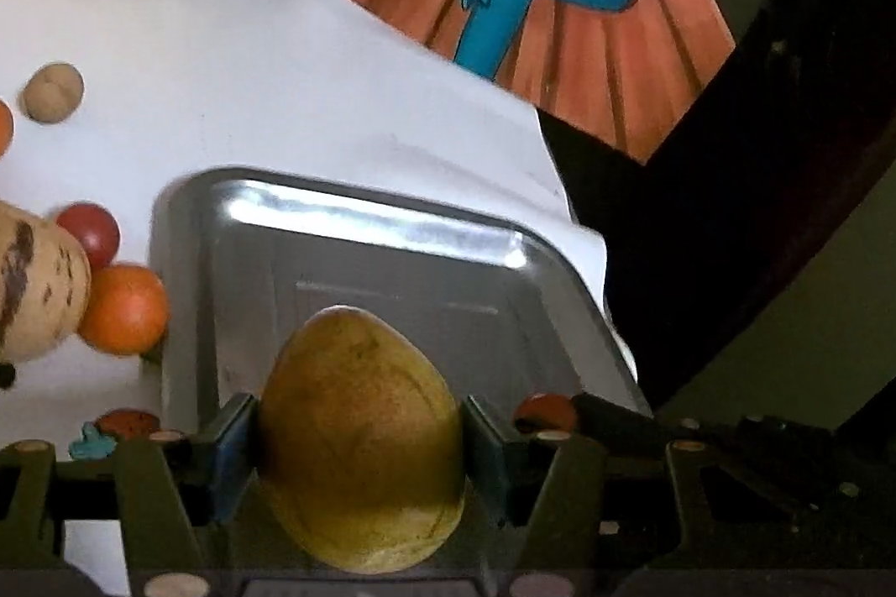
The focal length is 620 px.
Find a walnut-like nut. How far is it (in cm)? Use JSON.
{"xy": [51, 91], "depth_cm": 24.4}
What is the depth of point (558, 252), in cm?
32.4
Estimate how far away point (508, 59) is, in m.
0.812
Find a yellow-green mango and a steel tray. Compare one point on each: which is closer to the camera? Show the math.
Yellow-green mango: pixel (361, 432), depth ~ 12.8 cm
Steel tray: pixel (395, 264), depth ~ 28.7 cm
Depths: 12.8 < 28.7
Closer to the camera: yellow-green mango
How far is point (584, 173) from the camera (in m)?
0.921
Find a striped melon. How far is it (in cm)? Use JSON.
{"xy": [9, 289], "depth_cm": 14.4}
